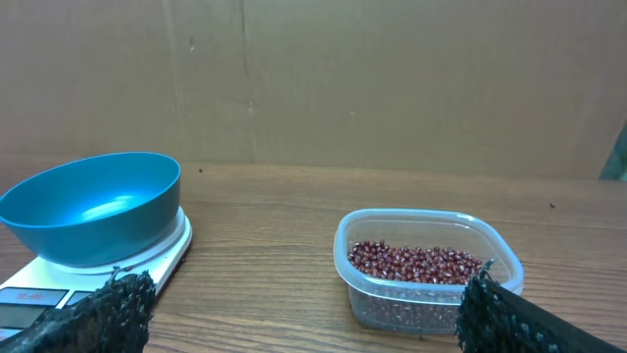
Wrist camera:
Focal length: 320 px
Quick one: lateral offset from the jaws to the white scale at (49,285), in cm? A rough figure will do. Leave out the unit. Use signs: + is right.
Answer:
-26
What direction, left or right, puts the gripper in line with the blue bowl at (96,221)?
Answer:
left
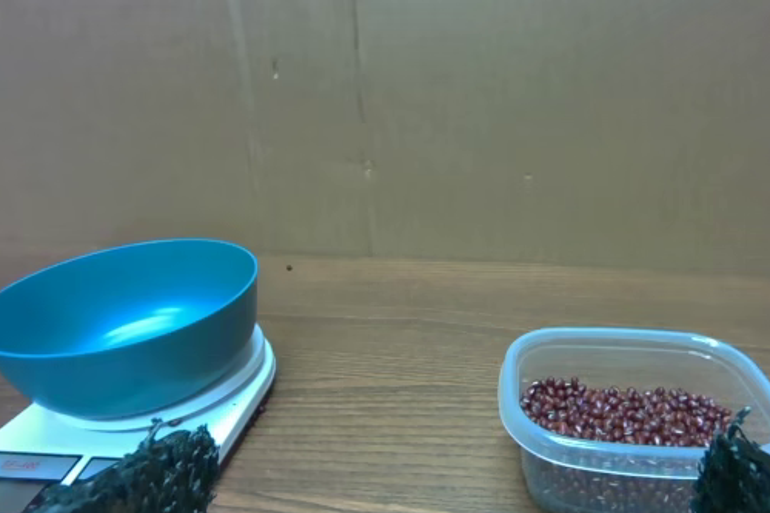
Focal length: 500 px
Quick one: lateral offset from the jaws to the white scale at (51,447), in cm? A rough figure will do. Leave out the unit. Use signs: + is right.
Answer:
-26
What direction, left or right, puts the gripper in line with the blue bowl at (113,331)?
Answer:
left
